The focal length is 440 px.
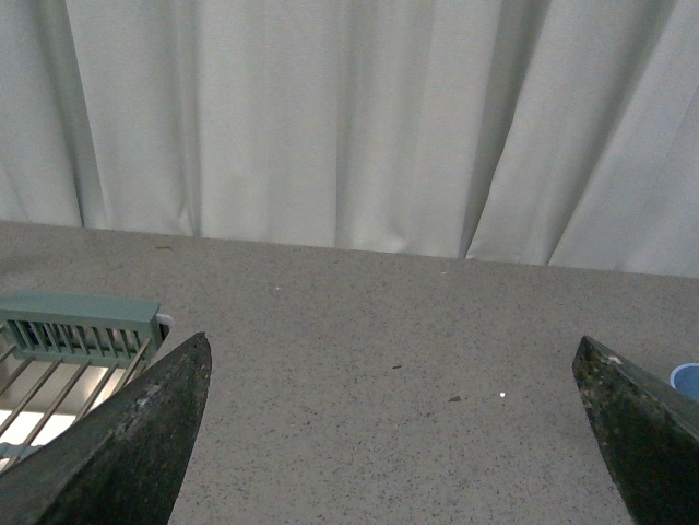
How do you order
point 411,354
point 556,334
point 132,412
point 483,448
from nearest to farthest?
point 132,412, point 483,448, point 411,354, point 556,334

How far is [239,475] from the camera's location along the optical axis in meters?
0.357

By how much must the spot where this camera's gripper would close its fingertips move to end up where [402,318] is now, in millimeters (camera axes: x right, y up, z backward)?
(55, -43, -434)

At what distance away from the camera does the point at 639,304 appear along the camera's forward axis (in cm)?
59.1

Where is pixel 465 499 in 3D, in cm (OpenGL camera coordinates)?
(9.6, -18.8, -35.4)

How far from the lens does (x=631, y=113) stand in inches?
20.39

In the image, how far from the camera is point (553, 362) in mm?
489

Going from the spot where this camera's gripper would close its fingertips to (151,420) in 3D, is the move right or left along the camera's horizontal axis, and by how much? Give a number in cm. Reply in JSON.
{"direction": "left", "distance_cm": 4.4}

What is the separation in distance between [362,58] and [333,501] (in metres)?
0.475

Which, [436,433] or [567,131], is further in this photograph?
[567,131]

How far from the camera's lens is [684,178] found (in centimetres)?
57.2

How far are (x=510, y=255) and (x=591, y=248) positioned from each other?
0.114 m

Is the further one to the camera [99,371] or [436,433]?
[99,371]

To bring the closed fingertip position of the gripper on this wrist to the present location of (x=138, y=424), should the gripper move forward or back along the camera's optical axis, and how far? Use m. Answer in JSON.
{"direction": "back", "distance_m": 0.032}

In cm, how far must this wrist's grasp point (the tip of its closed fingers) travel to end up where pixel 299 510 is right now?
29.4

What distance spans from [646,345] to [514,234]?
0.703ft

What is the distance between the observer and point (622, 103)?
526 millimetres

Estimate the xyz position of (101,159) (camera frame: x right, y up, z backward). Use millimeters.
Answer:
(-347, 154, -606)

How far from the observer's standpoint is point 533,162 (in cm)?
56.5

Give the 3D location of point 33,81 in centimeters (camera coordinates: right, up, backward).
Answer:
(-40.8, 24.2, -55.7)

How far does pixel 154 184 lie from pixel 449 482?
548 millimetres

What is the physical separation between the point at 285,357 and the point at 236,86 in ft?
1.119

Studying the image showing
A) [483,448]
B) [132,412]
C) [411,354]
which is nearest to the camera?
[132,412]

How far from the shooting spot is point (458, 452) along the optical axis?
0.389 m

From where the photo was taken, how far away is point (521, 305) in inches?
22.54

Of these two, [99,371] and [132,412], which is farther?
[99,371]

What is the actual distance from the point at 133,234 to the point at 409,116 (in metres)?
0.448
